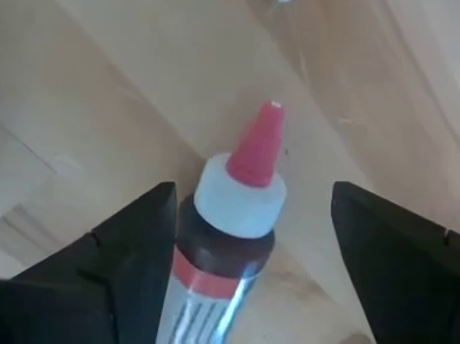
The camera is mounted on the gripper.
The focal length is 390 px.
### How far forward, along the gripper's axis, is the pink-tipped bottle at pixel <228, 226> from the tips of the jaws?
0.2 in.

